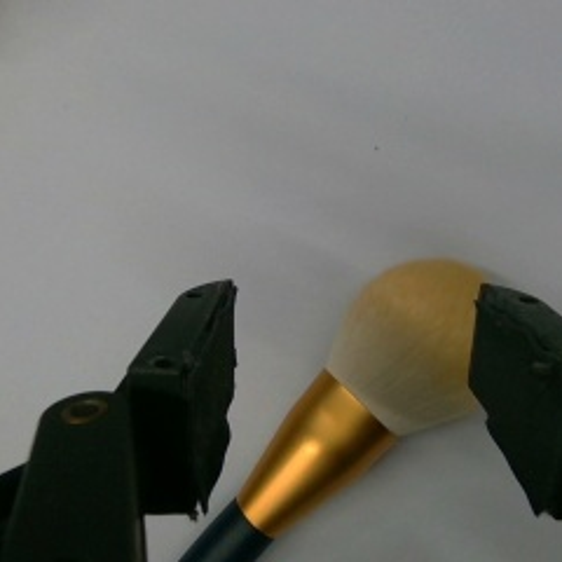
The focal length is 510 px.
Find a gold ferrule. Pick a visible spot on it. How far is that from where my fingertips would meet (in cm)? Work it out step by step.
Where the fingertips would meet: at (343, 310), depth: about 11.2 cm
Gold ferrule: at (331, 441), depth: about 14.4 cm
Forward = object depth - fingertip depth = 14.4 - 11.2 = 3.2 cm
Right of the fingertips: about -0.1 cm
Down from the fingertips: about 3.9 cm
Distance = sqrt(forward^2 + right^2 + down^2) = sqrt(3.2^2 + (-0.1)^2 + 3.9^2) = 5.0 cm
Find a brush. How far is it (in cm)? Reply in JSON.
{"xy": [389, 392], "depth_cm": 14.0}
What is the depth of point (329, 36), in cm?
20.8
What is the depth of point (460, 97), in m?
0.190
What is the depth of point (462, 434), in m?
0.157
